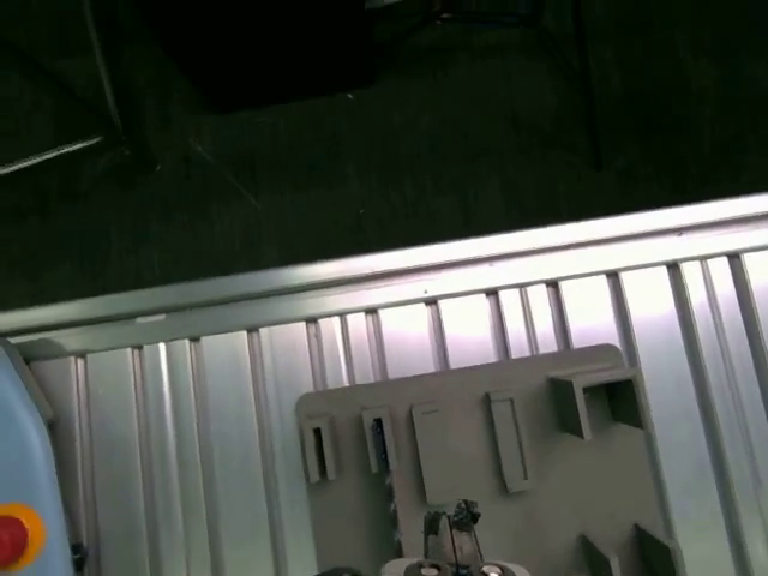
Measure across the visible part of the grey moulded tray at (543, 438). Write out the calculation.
Physical size ≈ 22.1 cm
Opposite edges: (311, 509), (655, 458)
Size in the image = √((655 - 311)² + (509 - 458)²) = 348 px
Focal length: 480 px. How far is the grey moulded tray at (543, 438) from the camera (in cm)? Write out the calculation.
Distance = focal length × physical size / size in the image = 480 × 22.1 / 348 = 30.5 cm
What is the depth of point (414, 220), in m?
1.090
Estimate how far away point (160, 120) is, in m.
1.117
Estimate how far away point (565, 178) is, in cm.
109.7
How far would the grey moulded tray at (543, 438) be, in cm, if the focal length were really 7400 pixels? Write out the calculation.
Distance = focal length × physical size / size in the image = 7400 × 22.1 / 348 = 469.9 cm
